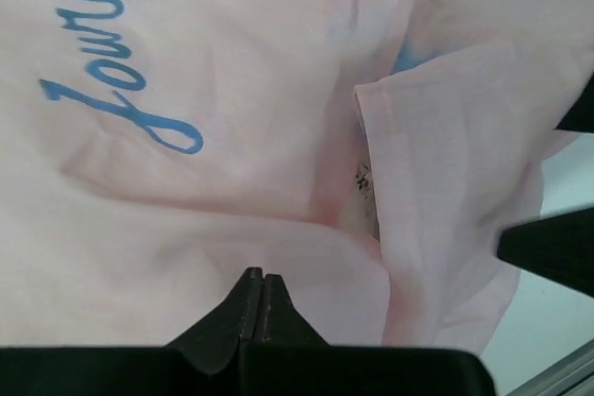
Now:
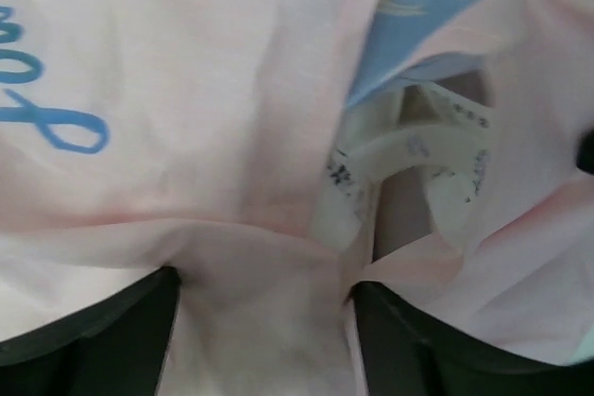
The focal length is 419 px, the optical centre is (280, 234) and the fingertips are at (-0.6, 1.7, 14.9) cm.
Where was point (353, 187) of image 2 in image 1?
[369, 192]
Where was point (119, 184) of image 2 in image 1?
[210, 180]
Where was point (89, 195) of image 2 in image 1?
[185, 185]
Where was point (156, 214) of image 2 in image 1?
[241, 207]
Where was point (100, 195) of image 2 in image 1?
[194, 186]
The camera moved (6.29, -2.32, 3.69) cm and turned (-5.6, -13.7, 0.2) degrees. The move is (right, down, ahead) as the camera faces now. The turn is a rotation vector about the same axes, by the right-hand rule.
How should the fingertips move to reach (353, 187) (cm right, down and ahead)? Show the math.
In image 1: (369, 192)
Lens distortion: small
With the camera's turn undone = (369, 192) rotated by (5.6, 13.7, -0.2) degrees = (484, 144)
Disparity in x = 484 − 353 = 131 px
Pixels from centre = 484 − 280 = 204 px
Depth = (focal length × move right − pixels from centre × move ahead) / disparity = (419 × 6.29 − 204 × 3.69) / 131 = (2635.51 − 752.76) / 131 = 1882.75 / 131 = 14.4 cm
Right of the camera = (x − centre x) × depth / focal length = (353 − 280) × 14.4 / 419 = 2.5 cm
Down from the camera = (y − centre y) × depth / focal length = (187 − 234) × 14.4 / 419 = -1.6 cm
Offset = (right, down, depth) − fingertips = (2.5, -1.6, 14.4) − (-0.6, 1.7, 14.9) = (3.1, -3.3, -0.5) cm
Would the fingertips close on that exact spot? no
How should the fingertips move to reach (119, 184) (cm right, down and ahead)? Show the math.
In image 1: (210, 180)
Lens distortion: small
With the camera's turn undone = (210, 180) rotated by (5.6, 13.7, -0.2) degrees = (310, 138)
Disparity in x = 310 − 119 = 191 px
Pixels from centre = 310 − 280 = 30 px
Depth = (focal length × move right − pixels from centre × move ahead) / disparity = (419 × 6.29 − 30 × 3.69) / 191 = (2635.51 − 110.7) / 191 = 2524.81 / 191 = 13.2 cm
Right of the camera = (x − centre x) × depth / focal length = (119 − 280) × 13.2 / 419 = -5.1 cm
Down from the camera = (y − centre y) × depth / focal length = (184 − 234) × 13.2 / 419 = -1.6 cm
Offset = (right, down, depth) − fingertips = (-5.1, -1.6, 13.2) − (-0.6, 1.7, 14.9) = (-4.5, -3.3, -1.7) cm
Would the fingertips close on that exact spot? no
